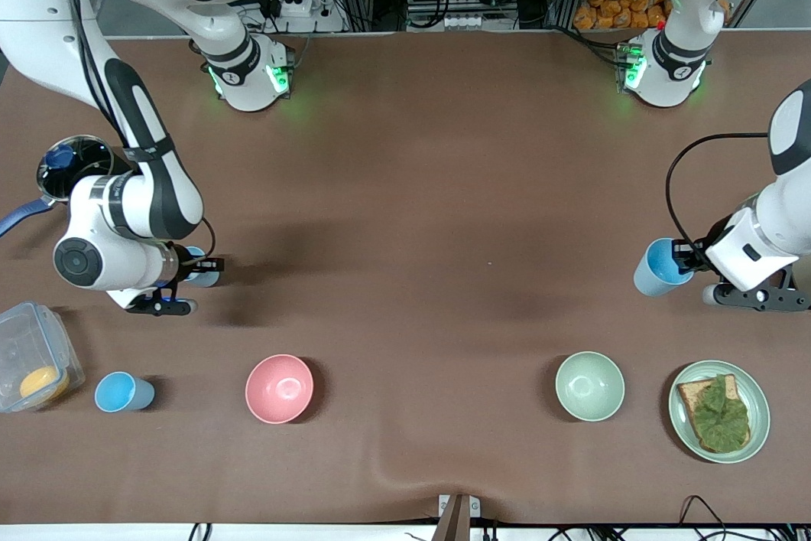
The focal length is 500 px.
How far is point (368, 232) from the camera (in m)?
1.159
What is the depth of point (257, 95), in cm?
124.1
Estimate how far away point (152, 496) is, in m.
0.976
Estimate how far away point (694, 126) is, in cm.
122.7
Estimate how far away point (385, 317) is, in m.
1.089
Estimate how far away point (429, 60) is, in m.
1.312
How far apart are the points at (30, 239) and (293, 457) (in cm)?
80.7
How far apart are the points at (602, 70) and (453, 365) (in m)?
0.845
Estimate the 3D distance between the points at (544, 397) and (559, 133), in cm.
63.3
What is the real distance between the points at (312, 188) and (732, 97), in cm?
106.8
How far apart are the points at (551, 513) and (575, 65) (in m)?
1.058
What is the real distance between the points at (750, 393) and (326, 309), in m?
0.891
